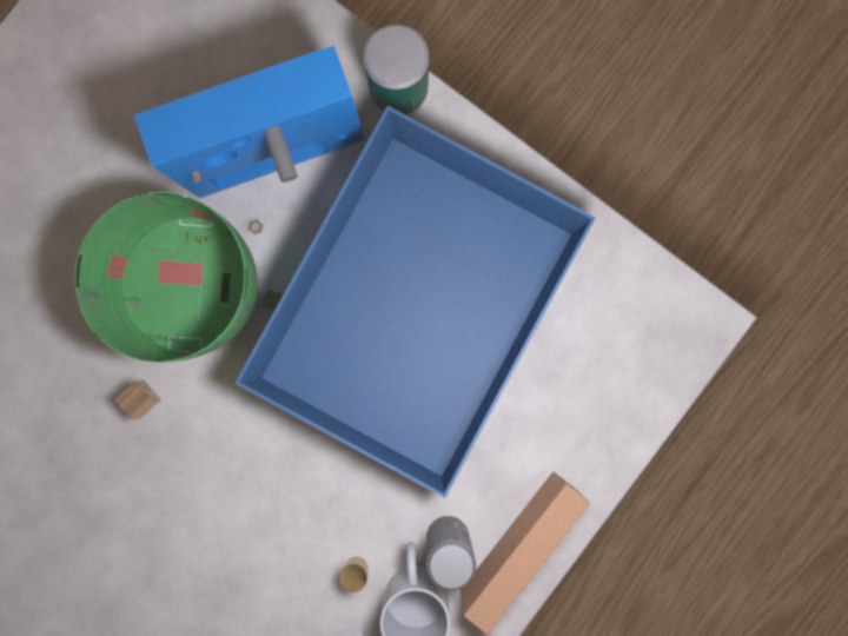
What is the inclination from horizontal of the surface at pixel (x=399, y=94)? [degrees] 90
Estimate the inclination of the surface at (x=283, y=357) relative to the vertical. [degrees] 89
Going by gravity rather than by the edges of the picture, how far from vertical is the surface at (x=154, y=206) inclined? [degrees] 4
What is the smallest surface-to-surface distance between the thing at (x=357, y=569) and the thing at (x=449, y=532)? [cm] 7.5
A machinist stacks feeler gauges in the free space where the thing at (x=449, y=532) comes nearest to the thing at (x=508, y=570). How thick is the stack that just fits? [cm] 2.5
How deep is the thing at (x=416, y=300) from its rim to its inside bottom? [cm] 12.0
